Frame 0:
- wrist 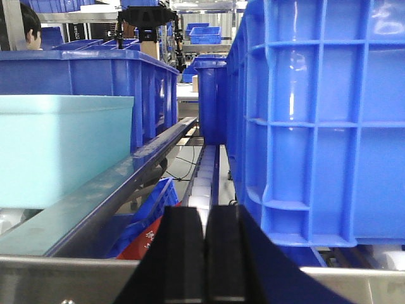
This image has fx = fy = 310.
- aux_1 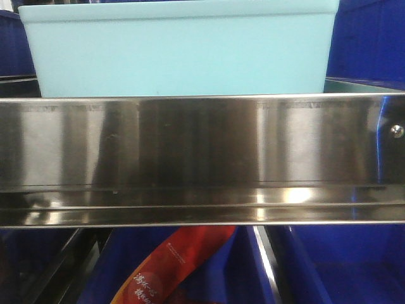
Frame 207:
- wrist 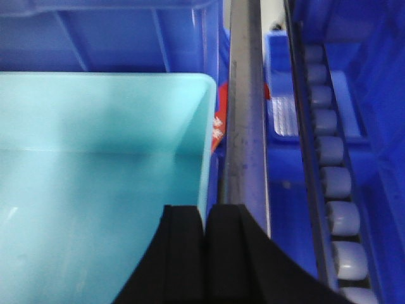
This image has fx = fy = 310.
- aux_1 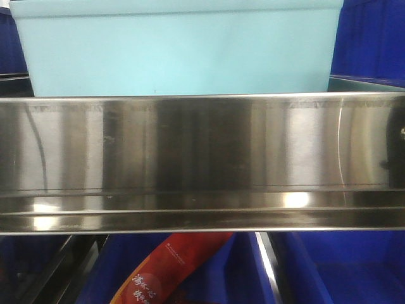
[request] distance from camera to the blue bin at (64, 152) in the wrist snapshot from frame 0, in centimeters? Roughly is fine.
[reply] approximately 29 cm
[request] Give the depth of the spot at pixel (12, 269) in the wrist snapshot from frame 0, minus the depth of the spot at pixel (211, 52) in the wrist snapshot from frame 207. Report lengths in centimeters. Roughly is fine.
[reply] -10 cm
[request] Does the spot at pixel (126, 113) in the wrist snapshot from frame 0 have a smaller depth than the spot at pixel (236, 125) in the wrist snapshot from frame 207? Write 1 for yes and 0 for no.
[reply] 0
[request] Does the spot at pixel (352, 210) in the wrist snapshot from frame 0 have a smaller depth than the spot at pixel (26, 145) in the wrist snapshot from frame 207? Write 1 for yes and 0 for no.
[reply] 1
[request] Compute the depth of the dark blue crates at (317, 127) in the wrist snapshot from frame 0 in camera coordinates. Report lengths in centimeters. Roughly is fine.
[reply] approximately 22 cm
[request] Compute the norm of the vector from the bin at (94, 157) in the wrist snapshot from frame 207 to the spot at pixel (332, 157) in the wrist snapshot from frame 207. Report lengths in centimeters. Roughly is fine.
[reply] approximately 24 cm
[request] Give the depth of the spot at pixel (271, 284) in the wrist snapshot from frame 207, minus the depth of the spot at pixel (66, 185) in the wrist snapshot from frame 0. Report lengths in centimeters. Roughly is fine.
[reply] -23 cm
